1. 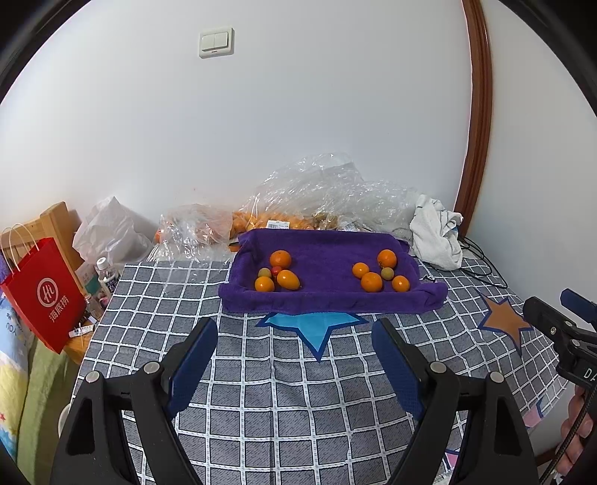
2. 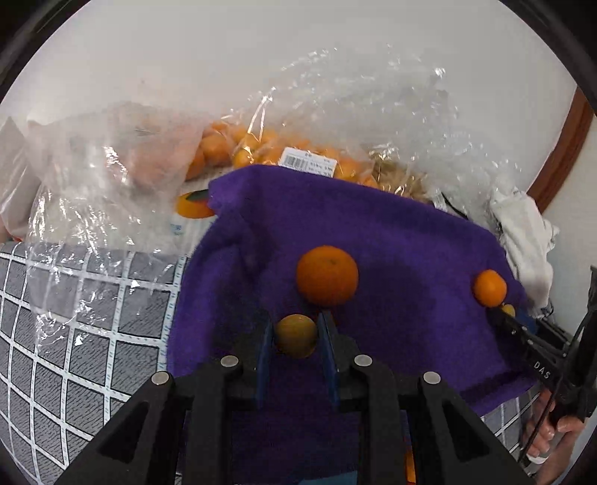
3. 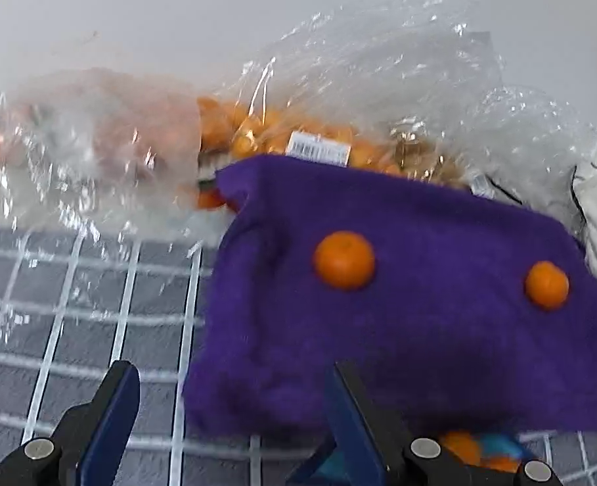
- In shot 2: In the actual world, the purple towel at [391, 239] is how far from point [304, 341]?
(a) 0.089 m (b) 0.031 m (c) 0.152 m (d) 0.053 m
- c
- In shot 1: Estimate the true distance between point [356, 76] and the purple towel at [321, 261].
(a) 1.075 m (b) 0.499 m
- b
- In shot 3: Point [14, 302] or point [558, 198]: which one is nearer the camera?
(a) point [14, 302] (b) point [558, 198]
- a
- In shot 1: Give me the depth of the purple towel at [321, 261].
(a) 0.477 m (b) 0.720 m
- a
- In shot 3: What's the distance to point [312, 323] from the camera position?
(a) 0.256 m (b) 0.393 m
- a
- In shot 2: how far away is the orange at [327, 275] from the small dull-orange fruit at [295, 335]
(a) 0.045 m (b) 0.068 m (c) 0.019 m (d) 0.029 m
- a
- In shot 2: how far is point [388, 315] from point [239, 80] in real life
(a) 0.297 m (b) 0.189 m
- a
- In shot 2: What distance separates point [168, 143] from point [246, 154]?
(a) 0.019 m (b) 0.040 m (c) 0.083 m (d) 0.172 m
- c
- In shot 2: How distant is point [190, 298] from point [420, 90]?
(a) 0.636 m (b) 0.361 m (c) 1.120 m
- b
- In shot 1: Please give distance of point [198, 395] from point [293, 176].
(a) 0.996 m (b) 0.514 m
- b
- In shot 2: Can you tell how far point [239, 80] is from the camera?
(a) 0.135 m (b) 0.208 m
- b
